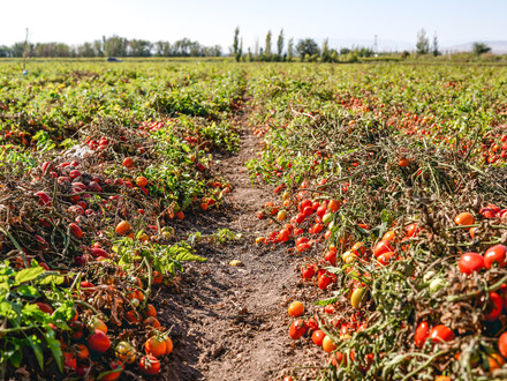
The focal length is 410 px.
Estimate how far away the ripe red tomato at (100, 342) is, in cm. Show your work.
Endpoints: (99, 329), (99, 352)
Physical size ≈ 13.6 cm
Size in pixels = 352 - 329 = 23 px
Distance from the camera = focal length × physical size / size in pixels = 410 × 13.6 / 23 = 242.4 cm
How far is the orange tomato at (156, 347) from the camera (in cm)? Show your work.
Endpoints: (144, 346), (166, 346)
Physical size ≈ 14.6 cm
Size in pixels = 166 - 144 = 22 px
Distance from the camera = focal length × physical size / size in pixels = 410 × 14.6 / 22 = 272.1 cm
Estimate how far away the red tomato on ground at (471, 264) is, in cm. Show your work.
Endpoints: (457, 263), (484, 263)
Physical size ≈ 13.1 cm
Size in pixels = 484 - 457 = 27 px
Distance from the camera = focal length × physical size / size in pixels = 410 × 13.1 / 27 = 198.9 cm
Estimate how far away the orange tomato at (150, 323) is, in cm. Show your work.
Endpoints: (142, 322), (161, 326)
Physical size ≈ 13.6 cm
Size in pixels = √((161 - 142)² + (326 - 322)²) = 19 px
Distance from the camera = focal length × physical size / size in pixels = 410 × 13.6 / 19 = 293.5 cm
